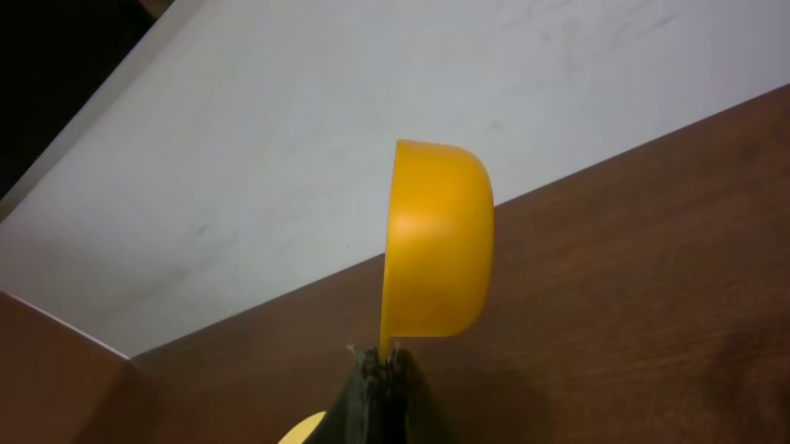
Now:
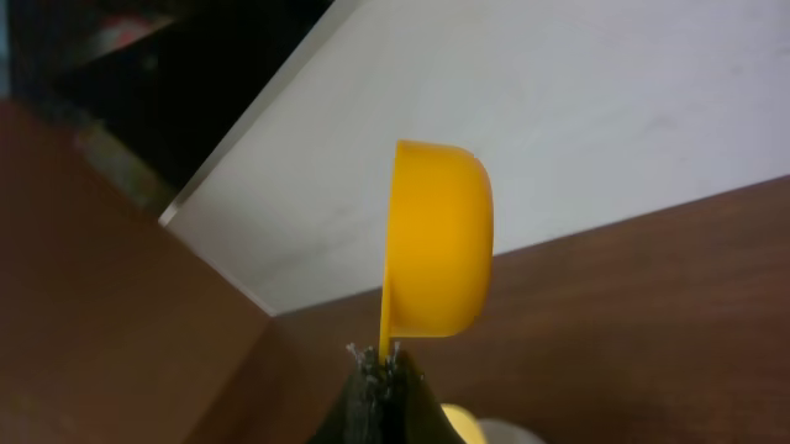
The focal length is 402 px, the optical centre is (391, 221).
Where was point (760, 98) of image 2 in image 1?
[562, 104]
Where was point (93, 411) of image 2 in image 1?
out of view
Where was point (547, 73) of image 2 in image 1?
[397, 80]
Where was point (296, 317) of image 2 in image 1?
[159, 355]
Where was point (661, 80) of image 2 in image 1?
[490, 88]
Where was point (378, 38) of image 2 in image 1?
[227, 42]
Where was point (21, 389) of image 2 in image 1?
out of view
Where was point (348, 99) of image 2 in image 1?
[199, 106]
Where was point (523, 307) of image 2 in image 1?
hidden
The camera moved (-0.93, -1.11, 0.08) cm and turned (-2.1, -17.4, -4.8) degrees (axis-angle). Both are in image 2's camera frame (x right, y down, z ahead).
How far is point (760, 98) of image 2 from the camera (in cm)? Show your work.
In image 1: (562, 104)
Lens distortion: small
With the camera's turn undone = (562, 104) rotated by (2.1, 17.4, 4.8) degrees = (750, 85)
Parallax in y = 85 - 98 = -13 px
Pixels from centre = 85 - 221 = -136 px
Depth = (focal length * move down - pixels from centre * move ahead) / parallax = (402 * (-1.11) - (-136) * 0.08) / (-13) = (-446.22 - (-10.88)) / (-13) = -435.34 / (-13) = 33.5 cm
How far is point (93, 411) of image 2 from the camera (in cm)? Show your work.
In image 1: out of view, so can't triangulate
Depth ~ 77.5 cm
